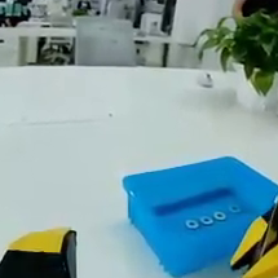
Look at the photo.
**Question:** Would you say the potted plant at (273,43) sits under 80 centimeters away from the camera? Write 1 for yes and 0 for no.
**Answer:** 1

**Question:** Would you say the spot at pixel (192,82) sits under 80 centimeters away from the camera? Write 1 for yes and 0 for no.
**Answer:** 0

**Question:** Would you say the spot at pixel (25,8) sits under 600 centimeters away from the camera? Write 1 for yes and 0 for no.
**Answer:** 1

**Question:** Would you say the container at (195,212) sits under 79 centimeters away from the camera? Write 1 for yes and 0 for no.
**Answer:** 1

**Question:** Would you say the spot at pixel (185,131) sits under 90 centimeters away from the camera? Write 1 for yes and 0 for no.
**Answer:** 1

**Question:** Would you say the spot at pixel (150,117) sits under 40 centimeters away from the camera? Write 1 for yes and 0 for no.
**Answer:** 0

